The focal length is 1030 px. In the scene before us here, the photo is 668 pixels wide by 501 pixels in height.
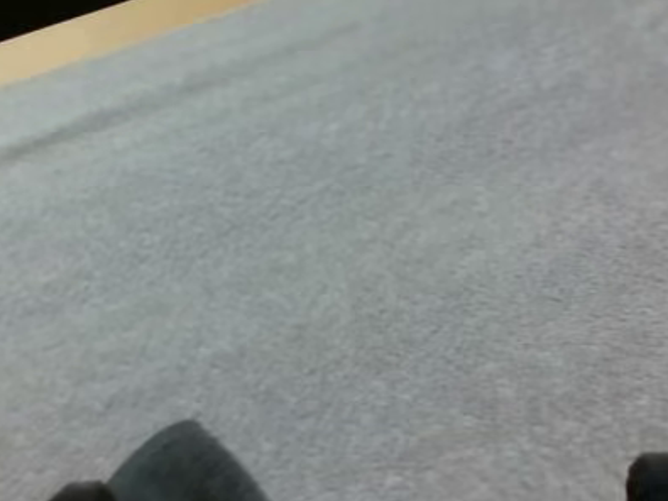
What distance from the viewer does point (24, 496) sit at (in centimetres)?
35.7

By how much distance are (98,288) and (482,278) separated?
158 mm

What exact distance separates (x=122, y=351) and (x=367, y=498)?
0.121 m

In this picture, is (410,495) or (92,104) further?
(92,104)

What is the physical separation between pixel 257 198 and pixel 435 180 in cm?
7.8

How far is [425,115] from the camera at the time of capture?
477 millimetres

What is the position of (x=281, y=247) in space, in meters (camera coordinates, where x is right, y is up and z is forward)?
(-0.022, 0.001, 0.427)

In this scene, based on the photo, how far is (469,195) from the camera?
0.431m

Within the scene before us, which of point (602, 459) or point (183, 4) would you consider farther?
point (183, 4)

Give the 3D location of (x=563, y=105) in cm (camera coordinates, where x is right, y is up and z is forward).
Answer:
(10.2, 6.4, 46.4)

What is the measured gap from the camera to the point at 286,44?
54.3 cm

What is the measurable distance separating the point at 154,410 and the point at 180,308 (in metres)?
0.051

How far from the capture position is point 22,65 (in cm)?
57.6

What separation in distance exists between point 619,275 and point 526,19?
0.609 feet

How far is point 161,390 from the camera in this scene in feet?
1.248

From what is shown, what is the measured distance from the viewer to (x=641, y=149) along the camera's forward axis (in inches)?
17.08

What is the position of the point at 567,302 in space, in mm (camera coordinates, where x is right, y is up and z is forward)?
(86, -19, 380)

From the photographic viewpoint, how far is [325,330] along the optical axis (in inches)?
15.31

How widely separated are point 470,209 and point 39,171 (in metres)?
0.211

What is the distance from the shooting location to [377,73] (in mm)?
508
